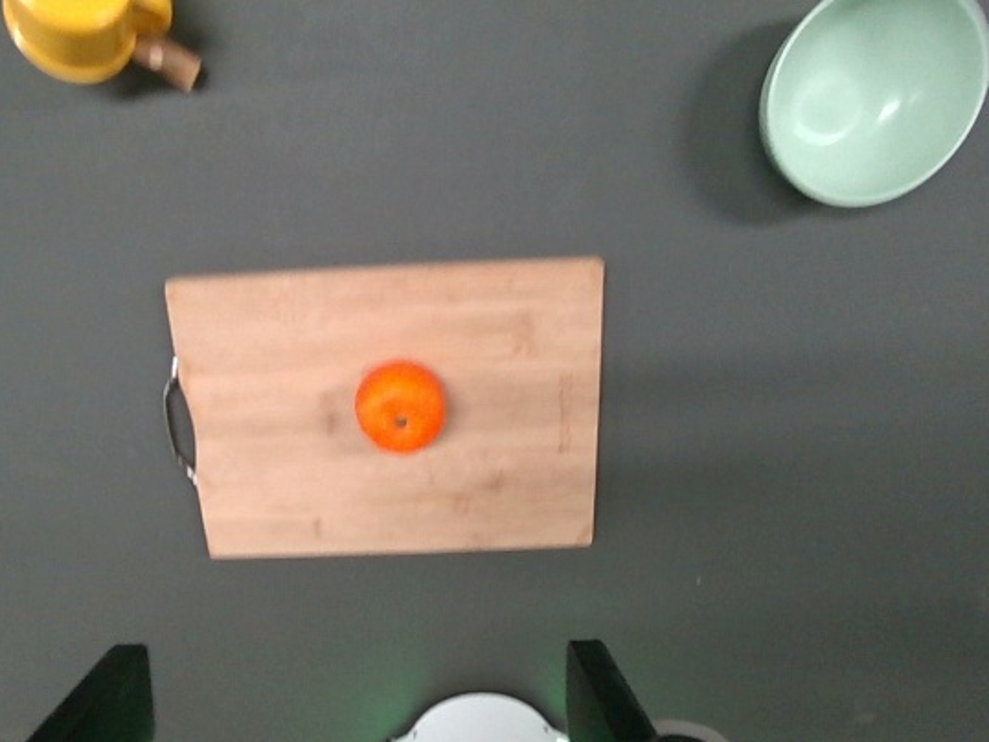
1. Can I get the width of the board at x=282, y=467?
Close to 0.324 m.
2. What depth would a depth sensor at the camera report for the board at x=282, y=467?
The board at x=282, y=467 sits about 0.587 m away.
